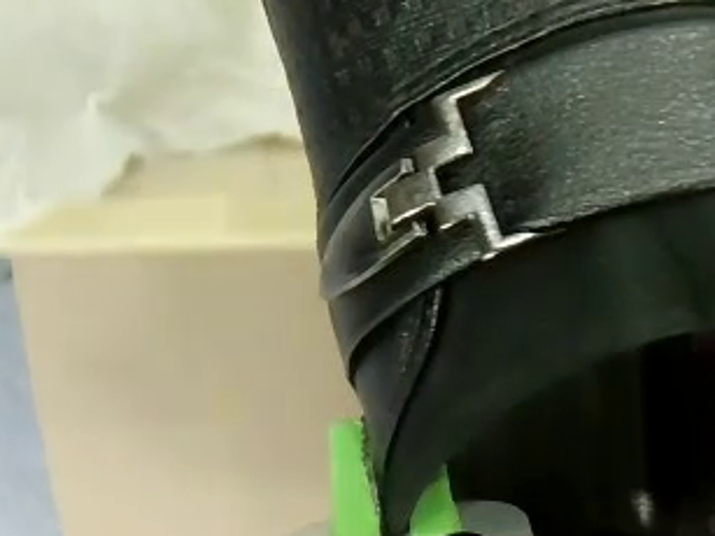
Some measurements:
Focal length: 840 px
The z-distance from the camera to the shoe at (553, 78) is 106 millimetres.
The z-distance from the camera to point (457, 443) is 116 millimetres.
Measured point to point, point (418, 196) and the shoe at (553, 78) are 24 millimetres apart.
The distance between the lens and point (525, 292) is 106 millimetres.
